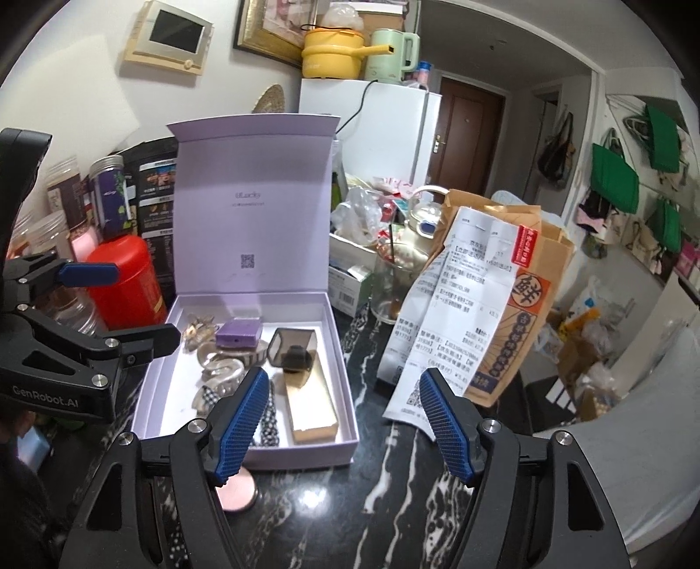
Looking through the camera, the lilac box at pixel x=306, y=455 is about 21.2 cm away.
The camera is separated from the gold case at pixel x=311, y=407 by 25.0 cm.
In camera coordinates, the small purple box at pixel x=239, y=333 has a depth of 30.1 cm.
